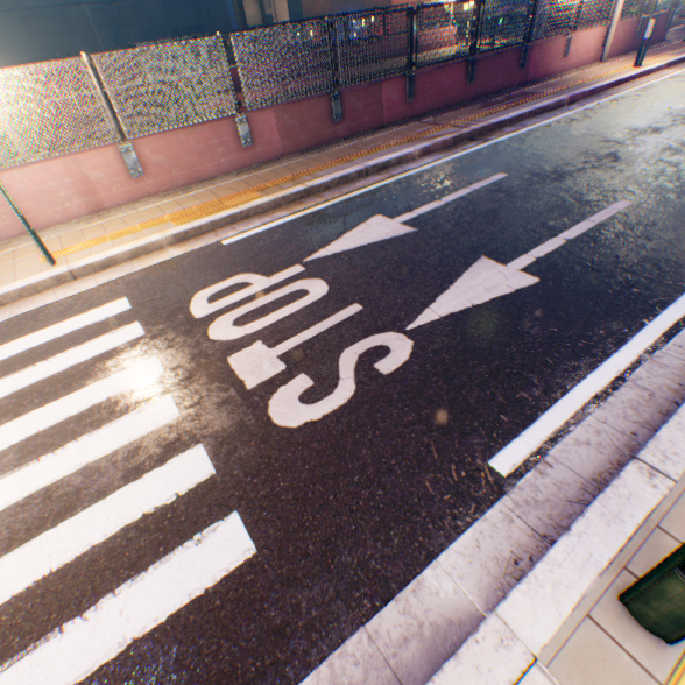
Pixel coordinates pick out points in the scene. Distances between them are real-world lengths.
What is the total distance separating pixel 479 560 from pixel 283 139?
878 centimetres

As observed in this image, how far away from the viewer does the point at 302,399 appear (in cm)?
334

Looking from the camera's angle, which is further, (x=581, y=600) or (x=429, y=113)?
(x=429, y=113)

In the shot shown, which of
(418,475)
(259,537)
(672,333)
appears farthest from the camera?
(672,333)

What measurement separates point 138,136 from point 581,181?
7747 mm

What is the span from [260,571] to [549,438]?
2.23 meters

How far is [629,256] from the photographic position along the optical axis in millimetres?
4514

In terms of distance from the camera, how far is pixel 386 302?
433cm

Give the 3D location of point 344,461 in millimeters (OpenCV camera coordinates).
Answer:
(13, 908, 2819)

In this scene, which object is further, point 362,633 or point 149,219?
point 149,219

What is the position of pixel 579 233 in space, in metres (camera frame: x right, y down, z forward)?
(3.18, -1.46, 5.06)

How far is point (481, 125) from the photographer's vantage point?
355 inches

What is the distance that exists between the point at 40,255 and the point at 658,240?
29.0 feet

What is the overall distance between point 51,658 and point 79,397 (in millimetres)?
2223

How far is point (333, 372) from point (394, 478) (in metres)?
1.21

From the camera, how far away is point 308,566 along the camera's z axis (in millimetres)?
2294

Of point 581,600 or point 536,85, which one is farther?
point 536,85

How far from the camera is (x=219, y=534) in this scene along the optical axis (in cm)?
250

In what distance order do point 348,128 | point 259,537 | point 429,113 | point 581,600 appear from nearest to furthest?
point 581,600
point 259,537
point 348,128
point 429,113

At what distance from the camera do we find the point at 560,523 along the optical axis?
2.32 meters

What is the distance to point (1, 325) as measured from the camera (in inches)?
190

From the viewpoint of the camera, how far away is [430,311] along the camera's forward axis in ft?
13.5

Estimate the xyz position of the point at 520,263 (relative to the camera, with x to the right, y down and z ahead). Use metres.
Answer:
(2.19, -0.97, 4.65)
